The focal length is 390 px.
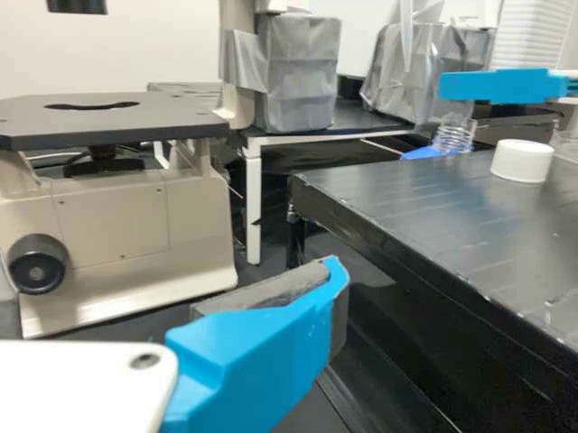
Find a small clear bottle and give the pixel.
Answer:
[454, 135]

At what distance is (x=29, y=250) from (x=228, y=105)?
220 mm

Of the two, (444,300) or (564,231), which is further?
(564,231)

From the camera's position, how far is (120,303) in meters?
0.373

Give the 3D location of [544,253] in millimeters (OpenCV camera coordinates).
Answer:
(128, 18, 201)

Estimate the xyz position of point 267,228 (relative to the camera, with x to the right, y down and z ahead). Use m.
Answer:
(-0.029, 0.016, 0.530)

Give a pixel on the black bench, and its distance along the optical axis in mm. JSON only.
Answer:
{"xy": [433, 226], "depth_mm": 224}

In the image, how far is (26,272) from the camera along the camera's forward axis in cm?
31.1

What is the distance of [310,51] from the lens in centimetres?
39.7

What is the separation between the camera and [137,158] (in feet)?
1.284

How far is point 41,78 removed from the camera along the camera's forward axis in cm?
83.9

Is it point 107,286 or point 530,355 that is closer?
point 530,355

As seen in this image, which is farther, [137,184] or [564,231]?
[137,184]

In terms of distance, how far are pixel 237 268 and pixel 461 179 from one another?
0.253 m

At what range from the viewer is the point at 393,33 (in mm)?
500

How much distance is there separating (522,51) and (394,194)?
1.224 feet

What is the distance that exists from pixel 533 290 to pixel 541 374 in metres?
0.037

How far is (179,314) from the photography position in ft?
1.264

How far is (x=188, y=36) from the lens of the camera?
3.005 feet
